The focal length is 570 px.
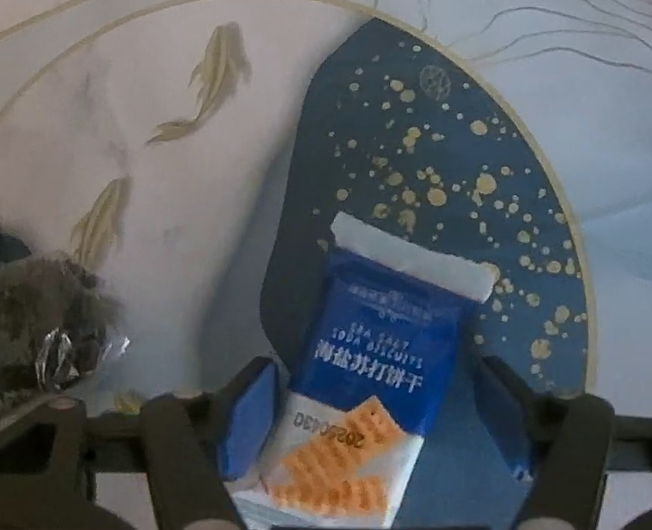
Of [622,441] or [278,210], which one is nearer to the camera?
[622,441]

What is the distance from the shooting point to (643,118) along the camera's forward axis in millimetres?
165

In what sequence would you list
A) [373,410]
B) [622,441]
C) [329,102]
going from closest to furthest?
[622,441] → [373,410] → [329,102]

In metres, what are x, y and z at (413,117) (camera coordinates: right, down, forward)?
(0.026, -0.044, 0.165)

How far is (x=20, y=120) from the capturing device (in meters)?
0.16

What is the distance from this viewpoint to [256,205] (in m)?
0.16

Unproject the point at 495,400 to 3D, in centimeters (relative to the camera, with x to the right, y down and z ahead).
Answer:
(3.4, 2.8, 10.9)

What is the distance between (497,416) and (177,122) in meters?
0.12

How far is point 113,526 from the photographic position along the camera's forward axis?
60 mm

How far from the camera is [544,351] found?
152 millimetres

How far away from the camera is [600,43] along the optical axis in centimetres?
17.1

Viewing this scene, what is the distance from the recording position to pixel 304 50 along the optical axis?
169 millimetres

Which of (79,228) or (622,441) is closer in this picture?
(622,441)

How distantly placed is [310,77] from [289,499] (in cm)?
11.9

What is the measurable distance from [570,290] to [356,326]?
0.07 m

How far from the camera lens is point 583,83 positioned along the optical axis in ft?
0.55

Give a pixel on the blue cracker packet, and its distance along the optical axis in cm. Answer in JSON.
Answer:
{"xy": [375, 387], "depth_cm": 12.1}

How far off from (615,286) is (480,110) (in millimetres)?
68
